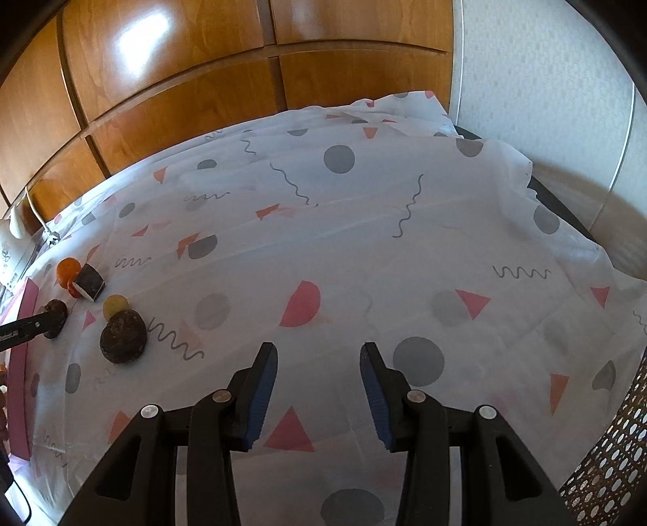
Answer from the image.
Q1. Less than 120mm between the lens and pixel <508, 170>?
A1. Nope

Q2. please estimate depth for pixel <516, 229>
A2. Around 186mm

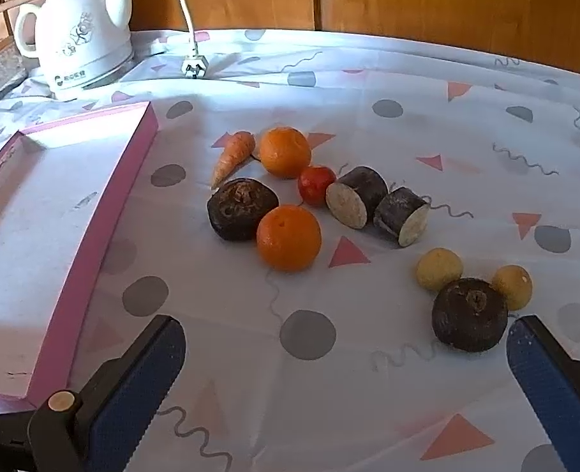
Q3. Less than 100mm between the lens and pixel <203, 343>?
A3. Nope

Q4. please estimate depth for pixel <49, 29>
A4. Around 420mm

